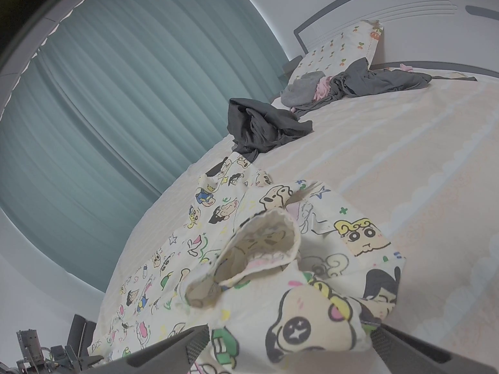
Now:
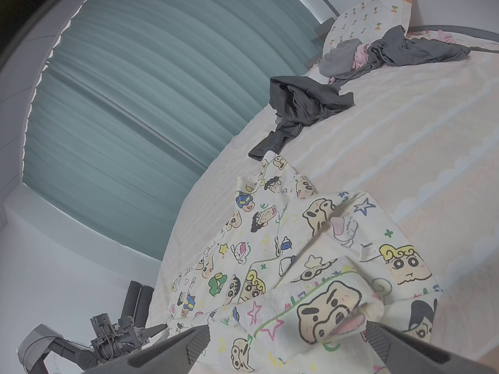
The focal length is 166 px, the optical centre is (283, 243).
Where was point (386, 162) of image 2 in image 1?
[349, 184]
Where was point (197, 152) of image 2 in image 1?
[152, 176]
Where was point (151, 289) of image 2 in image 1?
[94, 325]
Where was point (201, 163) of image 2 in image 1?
[155, 189]
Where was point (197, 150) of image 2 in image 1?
[153, 174]
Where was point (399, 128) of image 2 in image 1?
[360, 150]
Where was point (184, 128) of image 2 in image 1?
[142, 149]
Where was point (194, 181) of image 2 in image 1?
[146, 207]
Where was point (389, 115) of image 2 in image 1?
[350, 139]
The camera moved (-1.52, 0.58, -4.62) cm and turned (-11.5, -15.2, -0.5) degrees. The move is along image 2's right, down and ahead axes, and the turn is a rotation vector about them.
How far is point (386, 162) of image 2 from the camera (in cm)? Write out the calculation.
Same point in image 1: (349, 184)
Lens distortion: too large to triangulate
Estimated depth ≈ 17.9 cm
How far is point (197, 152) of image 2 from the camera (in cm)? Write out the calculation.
Same point in image 1: (152, 176)
Lens distortion: too large to triangulate
Estimated depth ≈ 134.2 cm
